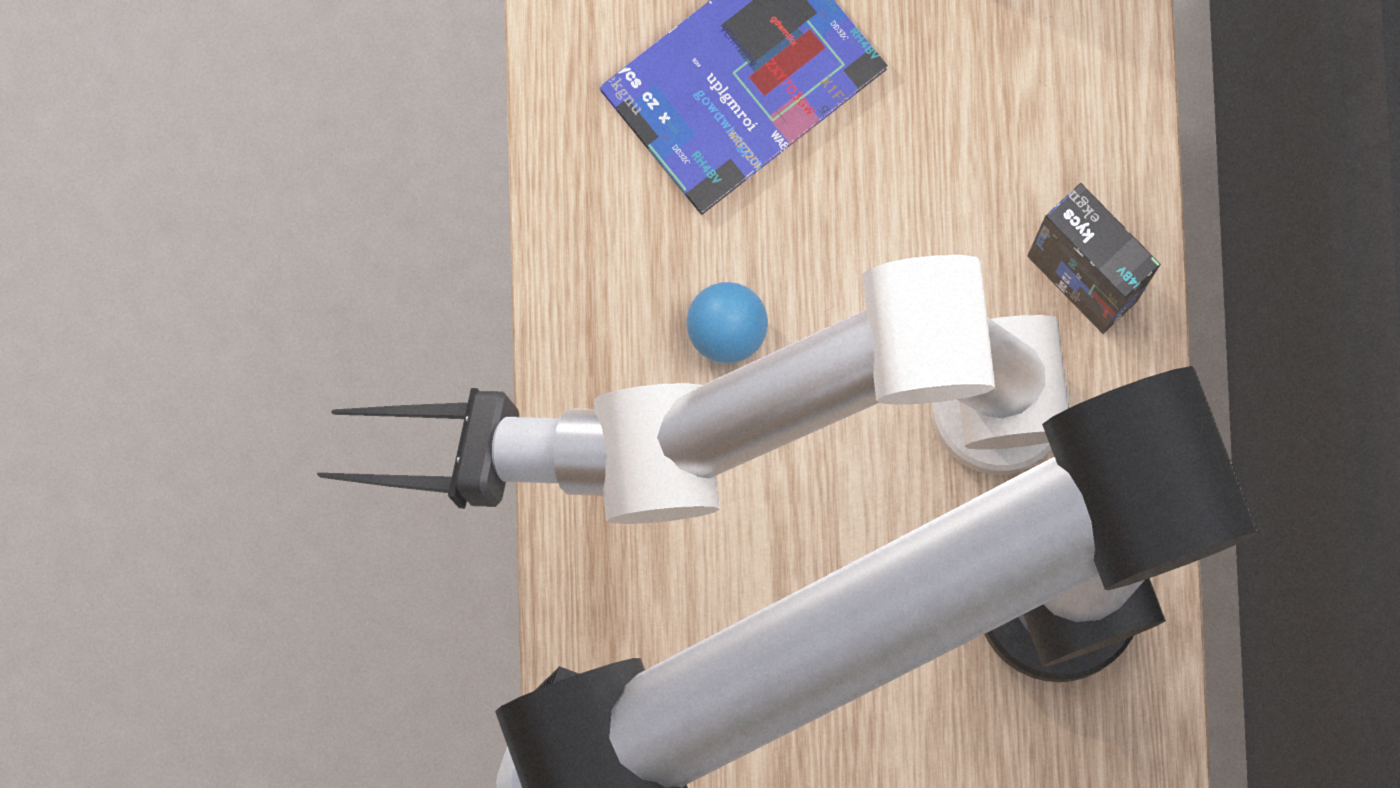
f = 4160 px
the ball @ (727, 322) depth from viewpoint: 3.35 metres
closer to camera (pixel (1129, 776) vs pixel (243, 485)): pixel (1129, 776)
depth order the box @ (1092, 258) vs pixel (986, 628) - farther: the box @ (1092, 258)
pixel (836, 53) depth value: 3.43 metres
